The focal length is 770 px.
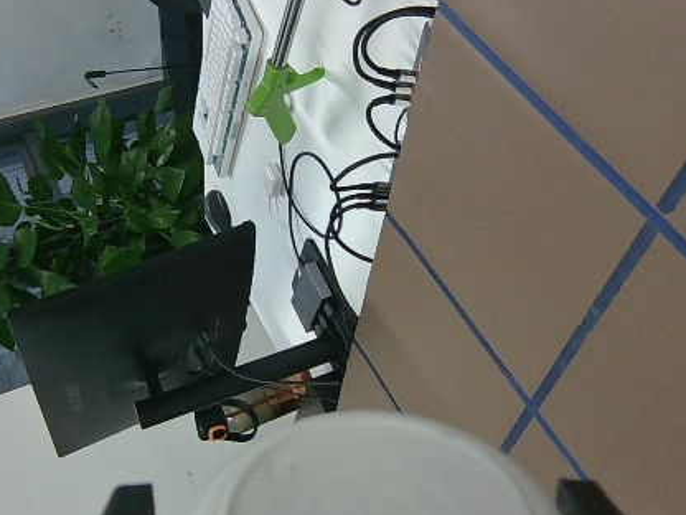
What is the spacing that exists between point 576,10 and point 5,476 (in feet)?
7.928

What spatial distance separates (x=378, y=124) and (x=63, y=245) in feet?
7.878

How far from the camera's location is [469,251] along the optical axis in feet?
2.179

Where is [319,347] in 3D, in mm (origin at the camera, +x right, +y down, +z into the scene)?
(-37, 136, 1171)

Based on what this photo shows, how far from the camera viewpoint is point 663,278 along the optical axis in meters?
0.483

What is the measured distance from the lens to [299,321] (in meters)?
1.359

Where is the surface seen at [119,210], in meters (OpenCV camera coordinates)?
(-0.867, -0.182, 2.928)

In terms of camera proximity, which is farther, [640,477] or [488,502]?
[640,477]

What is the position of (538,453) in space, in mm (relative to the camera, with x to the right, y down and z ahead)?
(166, 167, 673)

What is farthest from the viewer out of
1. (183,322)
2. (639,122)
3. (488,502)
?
(183,322)

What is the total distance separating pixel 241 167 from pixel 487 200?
82.5cm

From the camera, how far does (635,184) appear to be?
0.478 metres

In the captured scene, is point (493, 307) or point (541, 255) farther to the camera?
point (493, 307)

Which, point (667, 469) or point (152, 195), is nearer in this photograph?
point (667, 469)

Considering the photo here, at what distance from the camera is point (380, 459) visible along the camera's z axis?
114mm

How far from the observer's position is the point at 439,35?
602mm

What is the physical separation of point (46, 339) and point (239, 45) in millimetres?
504

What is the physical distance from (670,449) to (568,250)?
0.147m

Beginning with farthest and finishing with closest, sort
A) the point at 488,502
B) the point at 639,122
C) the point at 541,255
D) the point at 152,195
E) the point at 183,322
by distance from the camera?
1. the point at 152,195
2. the point at 183,322
3. the point at 541,255
4. the point at 639,122
5. the point at 488,502

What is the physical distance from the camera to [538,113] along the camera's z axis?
53.3cm

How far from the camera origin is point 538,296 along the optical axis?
0.601 meters

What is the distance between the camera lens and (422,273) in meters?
0.751

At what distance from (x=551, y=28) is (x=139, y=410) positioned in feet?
2.635
